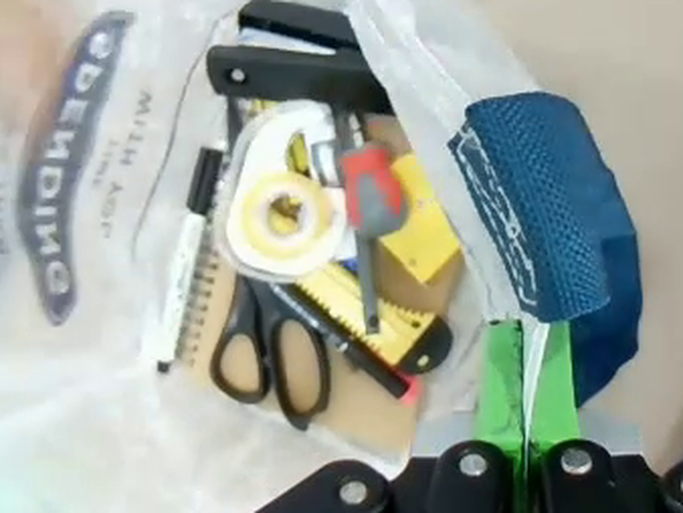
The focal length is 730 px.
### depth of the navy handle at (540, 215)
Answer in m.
It's about 0.116 m away.

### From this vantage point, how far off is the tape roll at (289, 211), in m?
Approximately 0.335 m.

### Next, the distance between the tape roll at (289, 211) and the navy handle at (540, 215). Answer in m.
Best guess: 0.226 m.

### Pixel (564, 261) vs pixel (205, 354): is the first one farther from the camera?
nope

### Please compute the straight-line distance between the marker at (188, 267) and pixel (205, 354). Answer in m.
I'd say 0.045 m.

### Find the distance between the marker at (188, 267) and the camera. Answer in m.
The camera is 0.362 m from the marker at (188, 267).

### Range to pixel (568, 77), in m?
I'd estimate 0.343 m.

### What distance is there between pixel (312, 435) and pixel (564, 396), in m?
They're about 0.268 m apart.

